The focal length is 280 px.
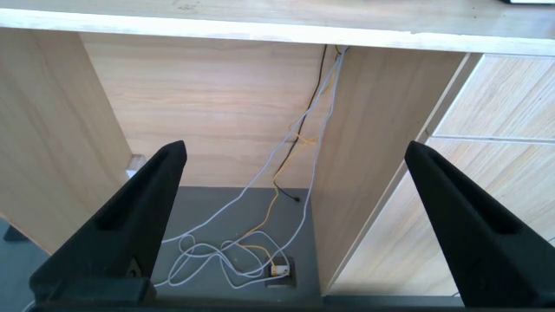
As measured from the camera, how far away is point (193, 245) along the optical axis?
1.150 m

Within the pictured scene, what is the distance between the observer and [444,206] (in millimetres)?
98

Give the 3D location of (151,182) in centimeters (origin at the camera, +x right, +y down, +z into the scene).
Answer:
(-4.1, 0.7, 9.2)

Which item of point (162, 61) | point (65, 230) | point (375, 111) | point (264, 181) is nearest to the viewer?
point (375, 111)

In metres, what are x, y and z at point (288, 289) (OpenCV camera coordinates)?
(0.039, 0.486, 1.070)

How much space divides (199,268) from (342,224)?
60.2 cm

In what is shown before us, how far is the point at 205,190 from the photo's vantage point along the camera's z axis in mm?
1314

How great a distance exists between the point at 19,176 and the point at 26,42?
0.302 metres

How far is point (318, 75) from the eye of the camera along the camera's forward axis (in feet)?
2.988

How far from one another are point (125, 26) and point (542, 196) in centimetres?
61.7

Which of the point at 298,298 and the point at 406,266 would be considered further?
the point at 298,298

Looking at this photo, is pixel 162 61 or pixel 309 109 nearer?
pixel 162 61

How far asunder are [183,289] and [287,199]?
55.3 cm

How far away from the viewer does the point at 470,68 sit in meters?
0.348

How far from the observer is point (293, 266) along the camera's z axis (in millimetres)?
1120

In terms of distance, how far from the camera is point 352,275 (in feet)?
2.752

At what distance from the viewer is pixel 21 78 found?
62.2 cm

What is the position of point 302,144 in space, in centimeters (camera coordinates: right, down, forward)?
(9.5, -6.4, 112.2)

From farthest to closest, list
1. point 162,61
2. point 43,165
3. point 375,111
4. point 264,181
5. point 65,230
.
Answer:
point 264,181 → point 162,61 → point 65,230 → point 43,165 → point 375,111

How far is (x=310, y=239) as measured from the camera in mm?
1191

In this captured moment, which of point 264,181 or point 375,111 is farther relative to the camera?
point 264,181

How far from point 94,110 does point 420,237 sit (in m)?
0.989

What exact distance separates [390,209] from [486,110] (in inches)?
10.60
